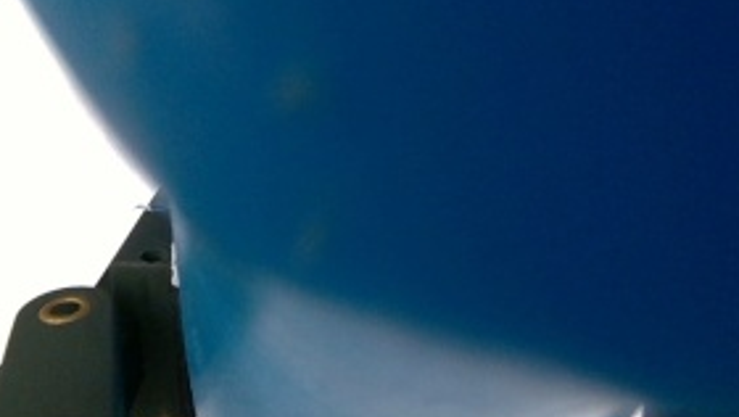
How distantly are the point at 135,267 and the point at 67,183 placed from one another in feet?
0.814

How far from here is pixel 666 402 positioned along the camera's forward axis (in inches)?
2.71

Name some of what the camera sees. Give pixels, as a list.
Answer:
- blue bottle (484, 122)

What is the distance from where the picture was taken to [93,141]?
30.8 centimetres

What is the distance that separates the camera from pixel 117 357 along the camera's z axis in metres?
0.063

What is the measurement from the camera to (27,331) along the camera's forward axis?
0.212 ft

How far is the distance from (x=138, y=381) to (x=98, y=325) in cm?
1.7

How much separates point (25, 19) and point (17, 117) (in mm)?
103

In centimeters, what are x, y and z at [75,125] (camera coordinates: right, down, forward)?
(-17.2, -4.8, 31.5)

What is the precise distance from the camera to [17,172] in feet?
0.969

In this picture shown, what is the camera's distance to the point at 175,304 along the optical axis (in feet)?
0.261

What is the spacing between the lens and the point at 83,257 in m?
0.264

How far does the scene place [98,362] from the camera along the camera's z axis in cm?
6.1

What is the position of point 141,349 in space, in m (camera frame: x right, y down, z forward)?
(-0.033, 0.020, 0.080)
